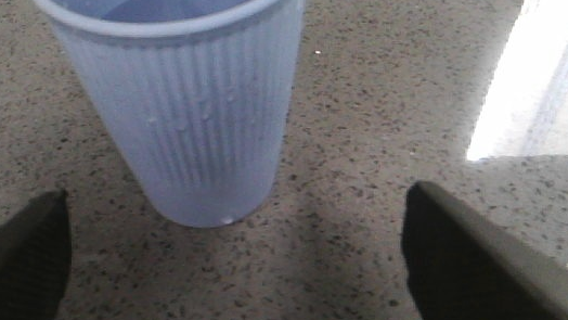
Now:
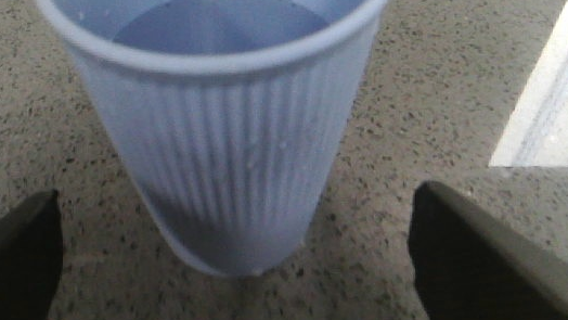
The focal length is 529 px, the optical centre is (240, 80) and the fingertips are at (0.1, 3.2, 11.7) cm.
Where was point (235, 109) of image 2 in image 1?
[187, 66]
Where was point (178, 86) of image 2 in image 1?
[139, 48]
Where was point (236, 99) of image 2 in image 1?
[186, 57]
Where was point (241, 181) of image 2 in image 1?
[200, 132]
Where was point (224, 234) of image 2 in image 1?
[194, 184]
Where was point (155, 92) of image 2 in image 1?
[122, 55]
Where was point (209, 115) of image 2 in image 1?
[167, 72]
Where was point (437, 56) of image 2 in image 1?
[389, 41]
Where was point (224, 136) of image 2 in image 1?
[181, 90]
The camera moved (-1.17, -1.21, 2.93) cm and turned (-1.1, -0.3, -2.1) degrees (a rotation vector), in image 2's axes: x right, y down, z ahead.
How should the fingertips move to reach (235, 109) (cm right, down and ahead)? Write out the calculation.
In image 1: (187, 66)
Lens distortion: small
With the camera's turn undone = (187, 66) rotated by (1.1, 0.3, 2.1) degrees = (190, 54)
Shift in y = 54 - 109 = -55 px
Pixels from centre = 54 - 80 = -26 px
Depth = (focal length * move down - pixels from centre * move ahead) / shift = (529 * (-1.21) - (-26) * 2.93) / (-55) = (-640.09 - (-76.18)) / (-55) = -563.91 / (-55) = 10.3 cm
Right of the camera = (x - centre x) * depth / focal length = (235 - 240) * 10.3 / 529 = -0.1 cm
Down from the camera = (y - centre y) * depth / focal length = (109 - 80) * 10.3 / 529 = 0.6 cm
Offset = (right, down, depth) - fingertips = (-0.1, 0.6, 10.3) - (0.1, 3.2, 11.7) = (-0.2, -2.6, -1.4) cm
Between the fingers? no
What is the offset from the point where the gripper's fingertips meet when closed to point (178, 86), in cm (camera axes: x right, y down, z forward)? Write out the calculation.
In image 1: (139, 48)
Lens distortion: small
With the camera's turn undone = (139, 48) rotated by (1.1, 0.3, 2.1) degrees = (143, 34)
Shift in y = 34 - 86 = -52 px
Pixels from centre = 34 - 80 = -46 px
Depth = (focal length * move down - pixels from centre * move ahead) / shift = (529 * (-1.21) - (-46) * 2.93) / (-52) = (-640.09 - (-134.78)) / (-52) = -505.31 / (-52) = 9.7 cm
Right of the camera = (x - centre x) * depth / focal length = (178 - 240) * 9.7 / 529 = -1.1 cm
Down from the camera = (y - centre y) * depth / focal length = (86 - 80) * 9.7 / 529 = 0.1 cm
Offset = (right, down, depth) - fingertips = (-1.1, 0.1, 9.7) - (0.1, 3.2, 11.7) = (-1.2, -3.1, -2.0) cm
Between the fingers? no
